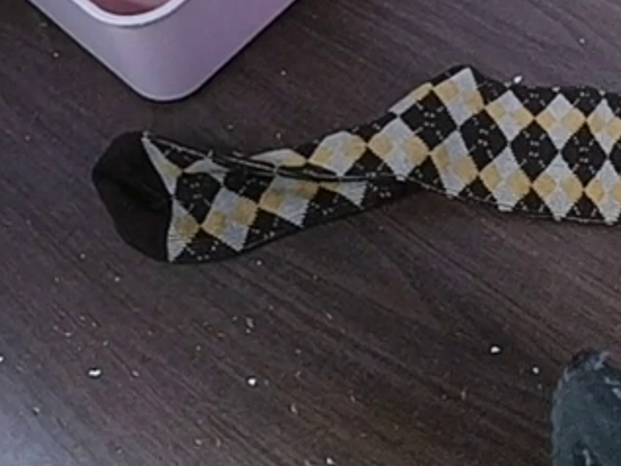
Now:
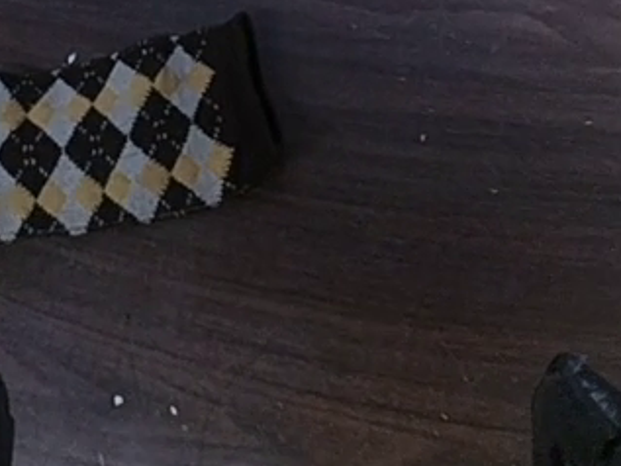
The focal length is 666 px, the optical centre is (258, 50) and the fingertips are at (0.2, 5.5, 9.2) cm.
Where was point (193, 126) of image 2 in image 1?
[607, 160]
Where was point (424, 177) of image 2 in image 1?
out of view
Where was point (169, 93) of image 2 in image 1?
[595, 130]
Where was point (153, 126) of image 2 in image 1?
[579, 150]
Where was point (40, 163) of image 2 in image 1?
[489, 146]
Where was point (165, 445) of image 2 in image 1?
[520, 397]
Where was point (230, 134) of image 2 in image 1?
out of view
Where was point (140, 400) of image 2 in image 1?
[512, 354]
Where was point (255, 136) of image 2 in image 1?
out of view
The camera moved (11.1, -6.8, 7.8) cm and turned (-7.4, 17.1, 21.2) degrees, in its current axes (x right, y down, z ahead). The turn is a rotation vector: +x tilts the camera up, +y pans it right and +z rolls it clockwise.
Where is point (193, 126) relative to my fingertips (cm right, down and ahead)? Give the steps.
In image 1: (607, 160)
Lens distortion: too large to triangulate
Depth by eye ~ 27.2 cm
Right of the camera = (x - centre x) * depth / focal length = (193 - 258) * 27.2 / 666 = -2.7 cm
Down from the camera = (y - centre y) * depth / focal length = (126 - 50) * 27.2 / 666 = 3.1 cm
Offset = (right, down, depth) - fingertips = (-2.7, 3.1, 27.2) - (0.2, 5.5, 9.2) = (-2.9, -2.4, 18.0) cm
Is that point where the fingertips would close? no
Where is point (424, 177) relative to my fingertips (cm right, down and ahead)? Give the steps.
In image 1: out of view, so can't triangulate
Depth by eye ~ 26.4 cm
Right of the camera ~ 6.8 cm
Down from the camera ~ 5.2 cm
Offset = (right, down, depth) - fingertips = (6.8, 5.2, 26.4) - (0.2, 5.5, 9.2) = (6.6, -0.3, 17.2) cm
Is that point where the fingertips would close? no
